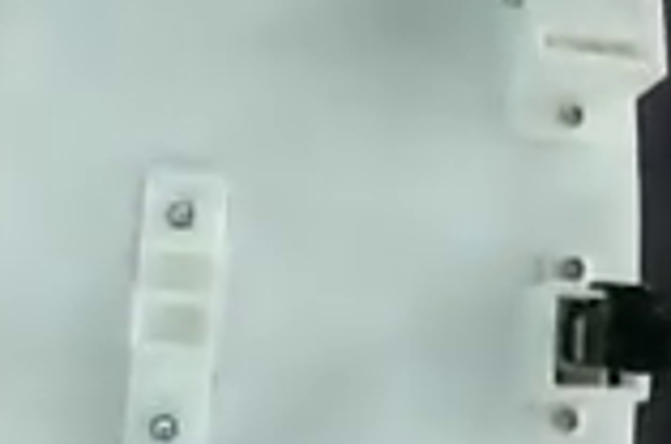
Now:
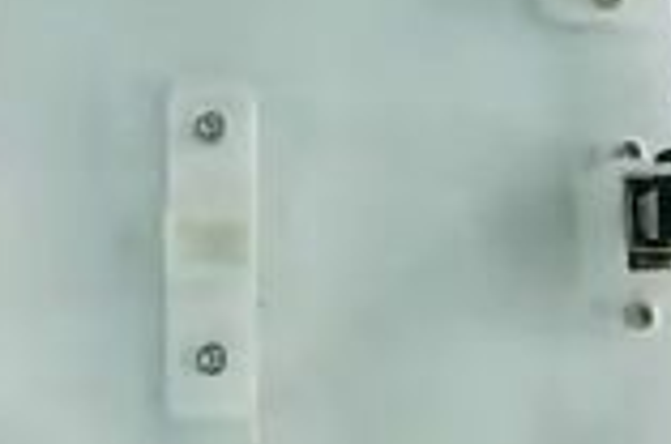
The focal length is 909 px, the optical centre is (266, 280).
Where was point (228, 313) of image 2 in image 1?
[184, 388]
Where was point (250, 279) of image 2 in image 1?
[207, 358]
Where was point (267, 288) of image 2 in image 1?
[222, 367]
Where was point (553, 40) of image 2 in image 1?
[515, 153]
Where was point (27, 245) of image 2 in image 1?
[7, 307]
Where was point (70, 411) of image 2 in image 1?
out of view
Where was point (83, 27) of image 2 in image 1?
[74, 107]
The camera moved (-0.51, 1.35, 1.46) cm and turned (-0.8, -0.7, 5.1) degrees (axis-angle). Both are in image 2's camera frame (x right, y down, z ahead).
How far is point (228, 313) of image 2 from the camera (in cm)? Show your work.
In image 1: (184, 388)
Lens distortion: small
Without the rotation = (184, 388) rotated by (0.8, 0.7, -5.1) degrees = (205, 381)
Parallax in y = 381 - 313 = 68 px
Pixels from centre = 381 - 280 = 101 px
Depth = (focal length * move down - pixels from centre * move ahead) / parallax = (909 * 1.35 - 101 * 1.46) / 68 = (1227.15 - 147.46) / 68 = 1079.69 / 68 = 15.9 cm
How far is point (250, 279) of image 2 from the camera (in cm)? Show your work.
In image 1: (207, 358)
Lens distortion: small
Without the rotation = (207, 358) rotated by (0.8, 0.7, -5.1) degrees = (225, 350)
Parallax in y = 350 - 279 = 71 px
Pixels from centre = 350 - 280 = 70 px
Depth = (focal length * move down - pixels from centre * move ahead) / parallax = (909 * 1.35 - 70 * 1.46) / 71 = (1227.15 - 102.2) / 71 = 1124.95 / 71 = 15.8 cm
